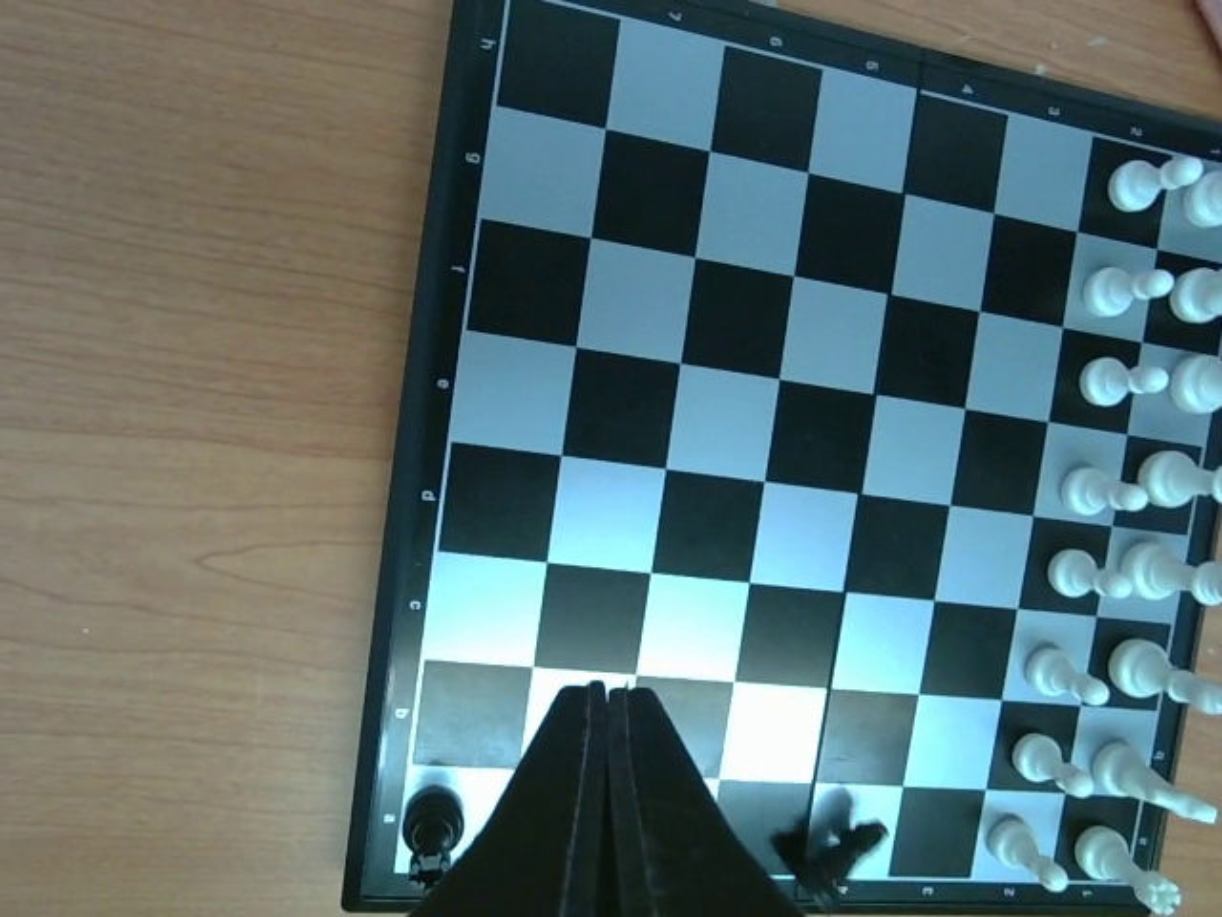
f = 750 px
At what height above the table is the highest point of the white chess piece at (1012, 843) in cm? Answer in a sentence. The top of the white chess piece at (1012, 843) is 4.0cm above the table.
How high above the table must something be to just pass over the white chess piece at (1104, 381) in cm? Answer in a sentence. The top of the white chess piece at (1104, 381) is 4.1cm above the table.
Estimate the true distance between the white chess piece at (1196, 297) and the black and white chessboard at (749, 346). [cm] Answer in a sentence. From the white chess piece at (1196, 297) to the black and white chessboard at (749, 346) it is 15.5cm.
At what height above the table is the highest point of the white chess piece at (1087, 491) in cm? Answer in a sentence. Measured up from the table, the highest point of the white chess piece at (1087, 491) is at 3.9cm.
